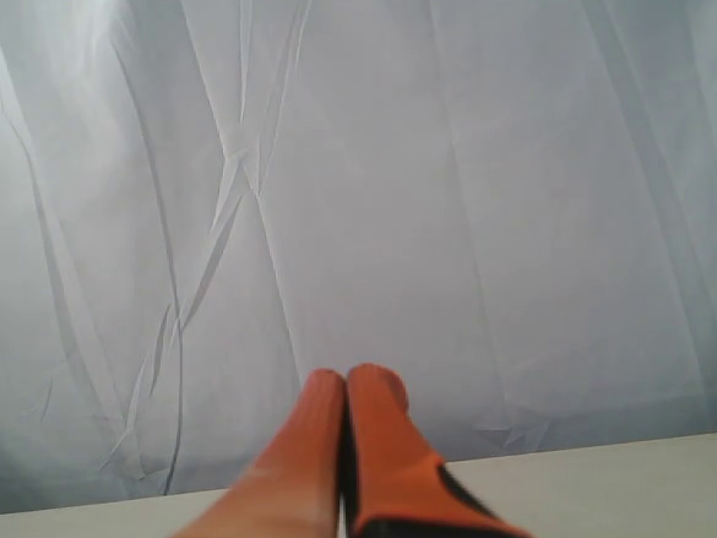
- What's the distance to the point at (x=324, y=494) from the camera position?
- Its depth is about 75 millimetres.
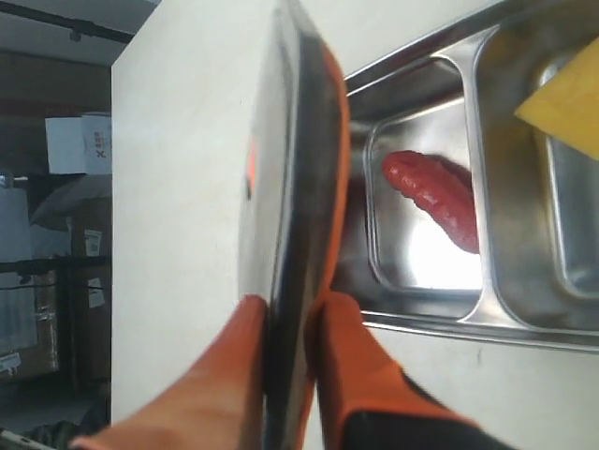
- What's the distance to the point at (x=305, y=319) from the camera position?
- Its depth is about 101 millimetres.
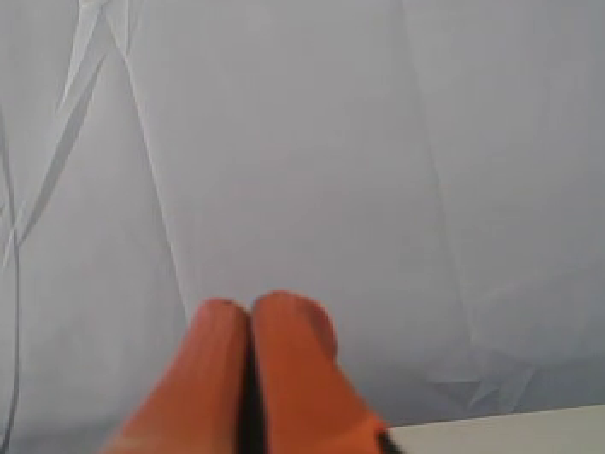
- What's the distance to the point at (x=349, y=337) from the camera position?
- Its depth is about 776 millimetres.
